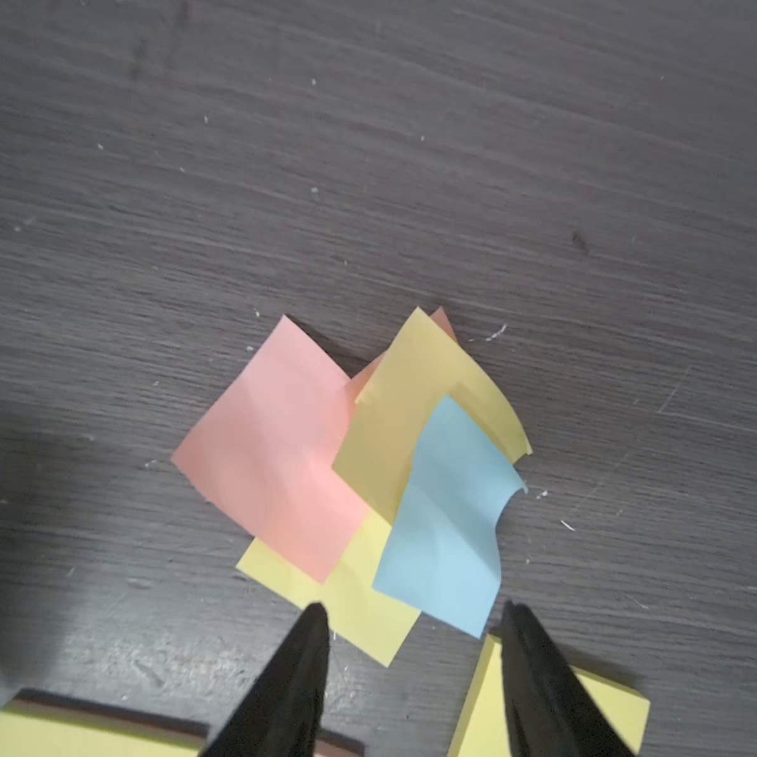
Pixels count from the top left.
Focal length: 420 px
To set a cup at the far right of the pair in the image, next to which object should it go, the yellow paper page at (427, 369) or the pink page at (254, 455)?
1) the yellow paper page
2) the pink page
1
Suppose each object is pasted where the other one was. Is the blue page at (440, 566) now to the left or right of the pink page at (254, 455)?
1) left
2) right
1
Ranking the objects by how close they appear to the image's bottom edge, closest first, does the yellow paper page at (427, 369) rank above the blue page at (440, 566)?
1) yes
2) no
2
